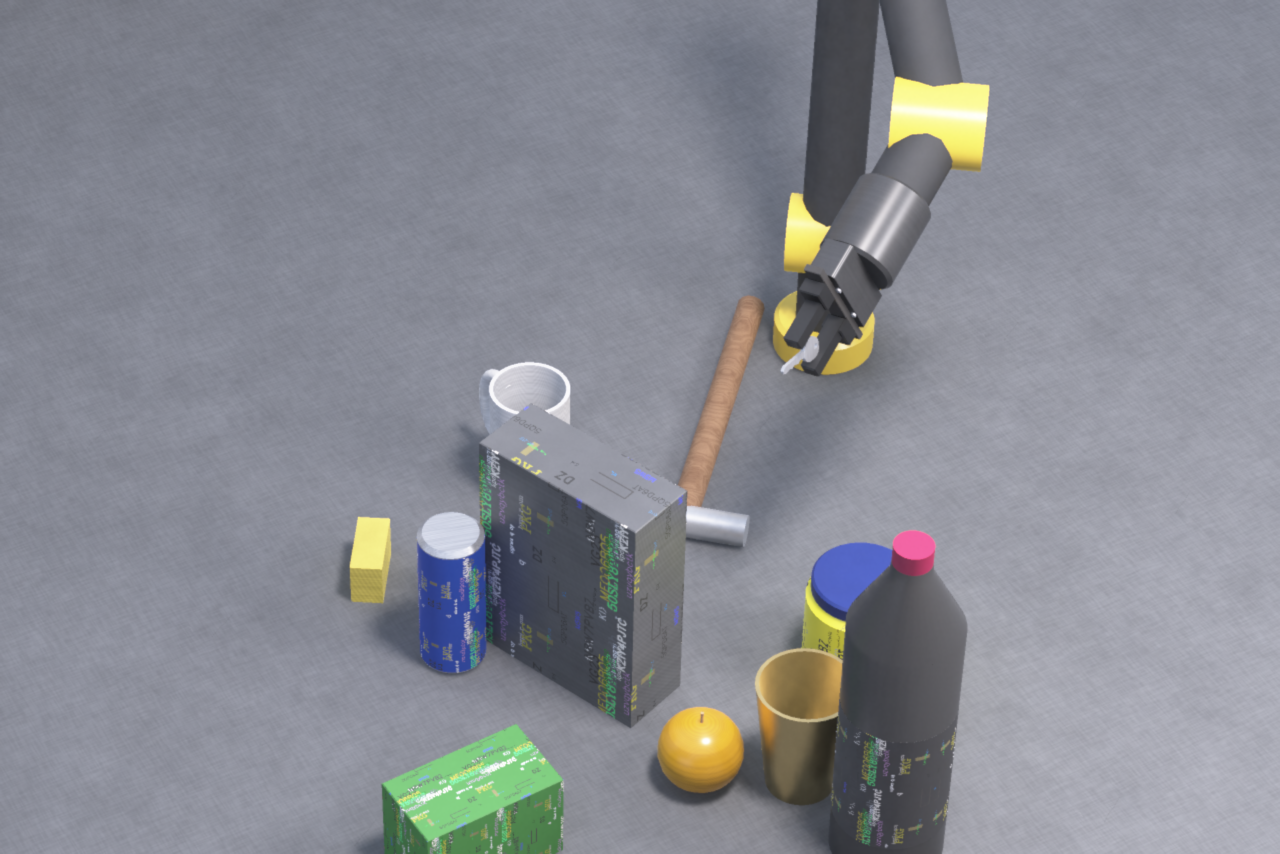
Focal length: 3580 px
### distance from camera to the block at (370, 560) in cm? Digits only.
290

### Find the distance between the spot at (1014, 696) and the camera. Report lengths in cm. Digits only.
286

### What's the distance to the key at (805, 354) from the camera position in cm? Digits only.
273

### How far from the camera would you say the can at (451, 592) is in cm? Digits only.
280

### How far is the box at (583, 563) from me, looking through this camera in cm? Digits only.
275

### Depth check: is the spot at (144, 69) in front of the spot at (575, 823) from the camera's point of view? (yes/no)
No.

